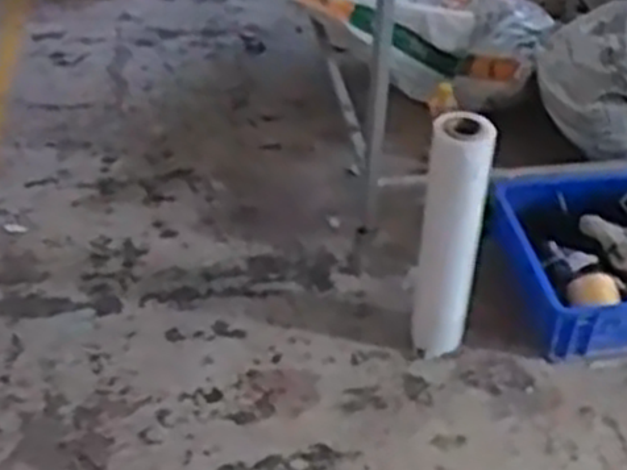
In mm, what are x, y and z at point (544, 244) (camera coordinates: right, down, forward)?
(491, 20, 2099)

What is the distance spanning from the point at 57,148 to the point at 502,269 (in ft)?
4.069

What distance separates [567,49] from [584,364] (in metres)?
0.812

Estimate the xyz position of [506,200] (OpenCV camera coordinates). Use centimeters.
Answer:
(43.6, -7.8, 224.0)

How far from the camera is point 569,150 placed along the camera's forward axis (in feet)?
8.065

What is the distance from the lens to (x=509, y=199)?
2278 millimetres

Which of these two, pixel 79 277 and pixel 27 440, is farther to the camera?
pixel 79 277

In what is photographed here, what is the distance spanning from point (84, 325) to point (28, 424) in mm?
265

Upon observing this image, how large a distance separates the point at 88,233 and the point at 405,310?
0.740m

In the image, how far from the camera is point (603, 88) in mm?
2329

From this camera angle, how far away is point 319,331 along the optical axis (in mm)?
2078

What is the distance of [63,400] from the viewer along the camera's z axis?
6.294 feet

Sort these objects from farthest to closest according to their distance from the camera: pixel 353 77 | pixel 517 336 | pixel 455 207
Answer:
pixel 353 77 → pixel 517 336 → pixel 455 207

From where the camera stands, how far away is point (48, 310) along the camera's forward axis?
2.115 m

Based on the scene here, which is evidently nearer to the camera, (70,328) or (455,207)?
(455,207)

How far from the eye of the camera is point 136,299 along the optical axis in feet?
7.095

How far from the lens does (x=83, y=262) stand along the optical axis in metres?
2.187

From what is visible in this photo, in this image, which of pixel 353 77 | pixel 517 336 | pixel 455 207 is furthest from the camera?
pixel 353 77

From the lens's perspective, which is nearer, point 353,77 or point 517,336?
point 517,336

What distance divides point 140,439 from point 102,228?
64.6 cm

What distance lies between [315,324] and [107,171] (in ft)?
2.623

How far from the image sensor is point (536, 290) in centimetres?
200.2

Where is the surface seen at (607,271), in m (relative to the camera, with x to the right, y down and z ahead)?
(0.608, 0.076, 2.030)
